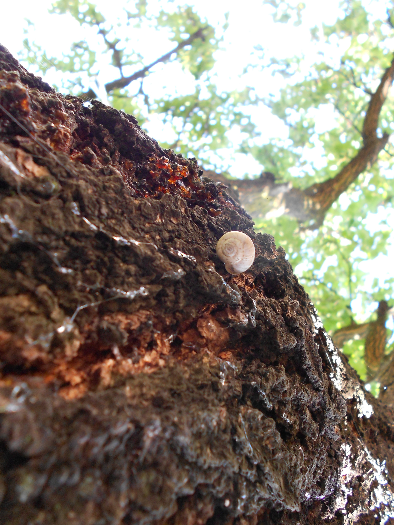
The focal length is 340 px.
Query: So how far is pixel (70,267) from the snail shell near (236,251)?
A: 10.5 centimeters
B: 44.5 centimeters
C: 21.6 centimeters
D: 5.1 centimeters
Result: D
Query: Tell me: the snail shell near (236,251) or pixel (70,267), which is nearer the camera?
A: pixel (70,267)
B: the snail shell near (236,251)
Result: A
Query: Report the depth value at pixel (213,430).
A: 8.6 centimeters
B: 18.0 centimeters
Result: A
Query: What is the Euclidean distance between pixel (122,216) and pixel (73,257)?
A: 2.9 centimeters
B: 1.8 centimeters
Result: B
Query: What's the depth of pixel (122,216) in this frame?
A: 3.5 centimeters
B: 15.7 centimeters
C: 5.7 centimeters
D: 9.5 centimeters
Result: D
